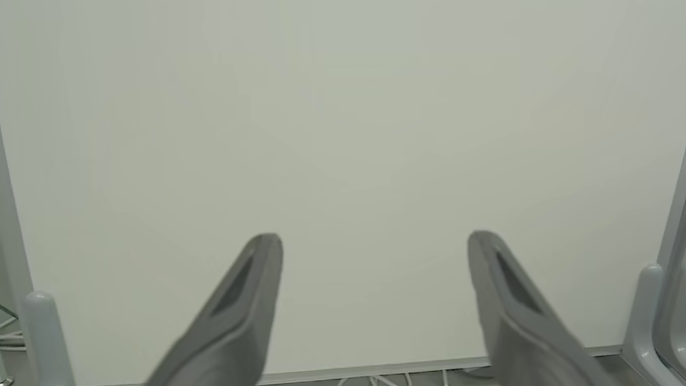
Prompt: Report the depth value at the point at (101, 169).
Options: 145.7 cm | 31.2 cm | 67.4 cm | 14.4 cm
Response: 67.4 cm

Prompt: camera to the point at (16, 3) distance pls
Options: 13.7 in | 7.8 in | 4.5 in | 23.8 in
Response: 23.8 in

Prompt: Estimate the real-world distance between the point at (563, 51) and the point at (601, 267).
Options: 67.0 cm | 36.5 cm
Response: 36.5 cm

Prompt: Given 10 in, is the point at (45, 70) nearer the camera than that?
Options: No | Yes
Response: No

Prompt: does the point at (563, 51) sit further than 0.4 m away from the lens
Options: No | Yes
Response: Yes

